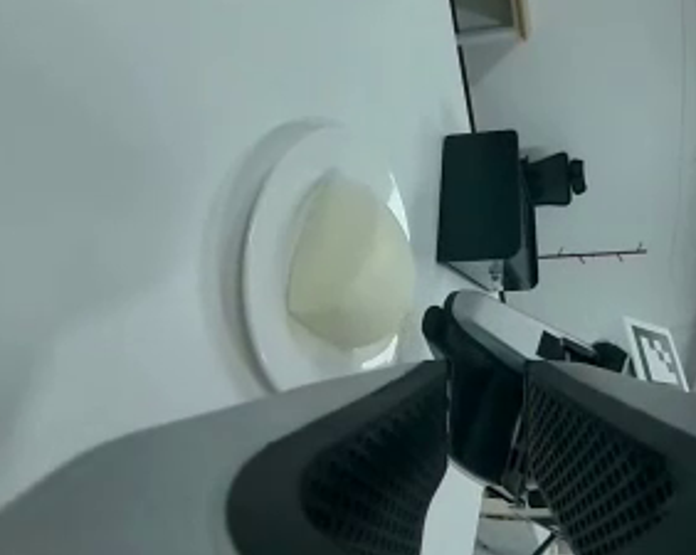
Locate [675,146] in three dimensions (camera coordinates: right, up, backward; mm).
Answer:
(2940, 1099, -2382)

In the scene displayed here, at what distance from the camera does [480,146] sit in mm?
344

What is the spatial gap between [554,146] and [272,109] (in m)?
3.567

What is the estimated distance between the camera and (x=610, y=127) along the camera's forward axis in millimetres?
2583

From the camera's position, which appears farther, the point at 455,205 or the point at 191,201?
the point at 455,205

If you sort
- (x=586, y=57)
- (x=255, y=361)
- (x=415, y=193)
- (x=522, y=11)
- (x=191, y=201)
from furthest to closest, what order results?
(x=586, y=57), (x=522, y=11), (x=415, y=193), (x=255, y=361), (x=191, y=201)

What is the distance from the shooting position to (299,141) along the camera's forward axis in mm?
179

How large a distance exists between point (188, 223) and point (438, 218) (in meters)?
0.262

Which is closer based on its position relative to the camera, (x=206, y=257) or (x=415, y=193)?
(x=206, y=257)

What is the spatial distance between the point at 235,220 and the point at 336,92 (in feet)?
0.335

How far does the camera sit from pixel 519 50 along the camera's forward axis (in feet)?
8.424

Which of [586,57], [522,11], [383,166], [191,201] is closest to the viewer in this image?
[191,201]

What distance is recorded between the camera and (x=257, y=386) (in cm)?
16.3

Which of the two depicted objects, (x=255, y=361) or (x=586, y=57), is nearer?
(x=255, y=361)

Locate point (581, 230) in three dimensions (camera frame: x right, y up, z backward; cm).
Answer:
(239.0, 40.9, -336.5)

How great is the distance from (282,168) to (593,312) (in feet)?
15.898

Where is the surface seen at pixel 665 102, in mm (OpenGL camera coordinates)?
(2699, 1460, -2199)

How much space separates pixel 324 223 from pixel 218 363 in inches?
2.97

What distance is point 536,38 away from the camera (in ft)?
7.973

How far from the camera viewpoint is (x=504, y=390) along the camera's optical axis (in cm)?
21.5

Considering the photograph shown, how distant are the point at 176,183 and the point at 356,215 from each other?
79 mm

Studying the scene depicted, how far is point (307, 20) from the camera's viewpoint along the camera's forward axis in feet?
0.563

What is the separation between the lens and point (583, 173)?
280.9cm
